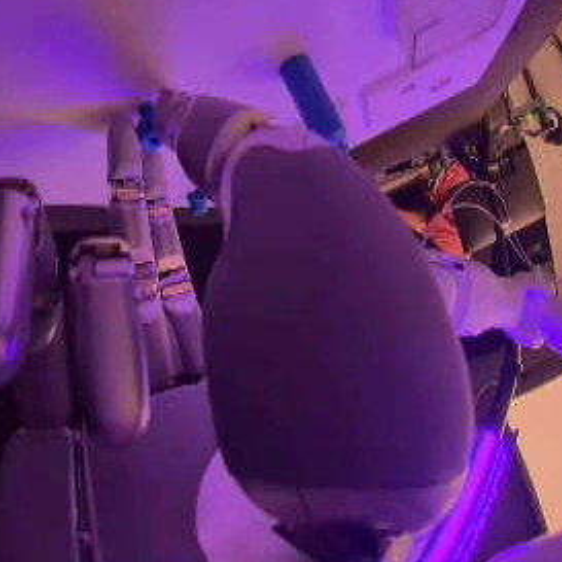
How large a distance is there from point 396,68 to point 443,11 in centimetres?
7.7

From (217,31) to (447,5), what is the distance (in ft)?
0.40

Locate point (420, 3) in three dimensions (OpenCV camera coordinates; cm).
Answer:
(8.0, -10.9, 10.6)

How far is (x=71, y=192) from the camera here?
153 mm

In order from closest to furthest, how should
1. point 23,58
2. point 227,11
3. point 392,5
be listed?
point 23,58
point 227,11
point 392,5

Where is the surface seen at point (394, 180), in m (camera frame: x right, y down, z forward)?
(0.753, -0.494, 1.702)

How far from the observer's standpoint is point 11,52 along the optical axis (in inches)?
1.85

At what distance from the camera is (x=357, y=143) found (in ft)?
1.08

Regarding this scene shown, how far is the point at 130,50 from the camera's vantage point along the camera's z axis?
0.08m

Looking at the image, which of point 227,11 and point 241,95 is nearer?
point 227,11

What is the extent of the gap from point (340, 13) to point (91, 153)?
15.0 centimetres

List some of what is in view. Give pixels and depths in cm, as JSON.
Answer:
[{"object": "small blue peg", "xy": [311, 97], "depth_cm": 11.4}]

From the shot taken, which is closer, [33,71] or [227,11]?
[33,71]

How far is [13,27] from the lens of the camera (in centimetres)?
4.1

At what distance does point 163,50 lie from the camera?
87mm

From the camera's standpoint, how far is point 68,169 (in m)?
0.13

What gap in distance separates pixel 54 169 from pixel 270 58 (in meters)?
0.14

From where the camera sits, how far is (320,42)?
0.407 ft
